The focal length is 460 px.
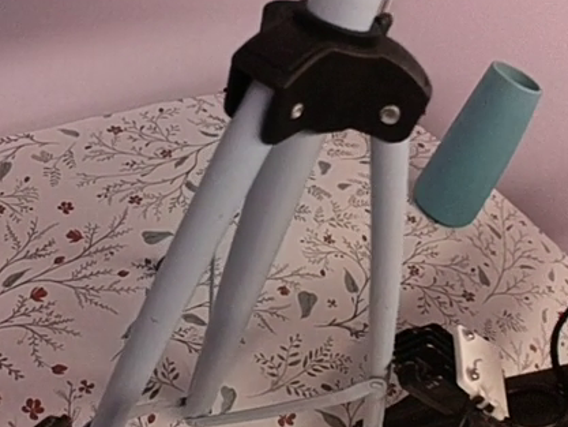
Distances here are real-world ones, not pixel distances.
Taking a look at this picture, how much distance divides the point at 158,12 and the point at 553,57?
0.587 m

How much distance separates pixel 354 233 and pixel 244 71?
0.435 meters

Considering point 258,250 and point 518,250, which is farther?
point 518,250

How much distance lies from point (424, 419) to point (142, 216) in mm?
329

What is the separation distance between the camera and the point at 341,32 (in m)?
0.112

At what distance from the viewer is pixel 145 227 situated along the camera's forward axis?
45.0 cm

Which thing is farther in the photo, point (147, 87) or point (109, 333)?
point (147, 87)

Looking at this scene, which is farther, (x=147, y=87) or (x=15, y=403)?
(x=147, y=87)

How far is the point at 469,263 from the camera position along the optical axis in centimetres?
55.7

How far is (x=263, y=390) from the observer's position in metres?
0.362

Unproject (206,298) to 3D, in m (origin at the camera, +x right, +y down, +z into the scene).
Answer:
(-0.070, 0.077, 0.413)

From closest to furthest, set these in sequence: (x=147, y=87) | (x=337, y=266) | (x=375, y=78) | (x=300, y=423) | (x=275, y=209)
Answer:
1. (x=375, y=78)
2. (x=275, y=209)
3. (x=300, y=423)
4. (x=337, y=266)
5. (x=147, y=87)

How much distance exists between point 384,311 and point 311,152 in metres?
0.081

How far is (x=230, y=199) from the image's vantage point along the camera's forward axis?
122mm

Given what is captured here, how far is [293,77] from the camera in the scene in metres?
0.108

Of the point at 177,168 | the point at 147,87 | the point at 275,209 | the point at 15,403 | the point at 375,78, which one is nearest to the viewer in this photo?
the point at 375,78

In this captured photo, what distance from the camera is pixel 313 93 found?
0.373ft

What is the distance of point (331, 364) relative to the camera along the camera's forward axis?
40.0 centimetres

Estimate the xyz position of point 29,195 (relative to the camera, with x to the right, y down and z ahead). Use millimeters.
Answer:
(-262, -18, 430)

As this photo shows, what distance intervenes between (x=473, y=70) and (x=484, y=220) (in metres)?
0.273

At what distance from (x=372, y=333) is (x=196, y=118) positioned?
0.475 metres

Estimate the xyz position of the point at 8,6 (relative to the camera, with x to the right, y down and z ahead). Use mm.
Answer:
(-284, -216, 390)

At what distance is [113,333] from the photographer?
35.8 centimetres
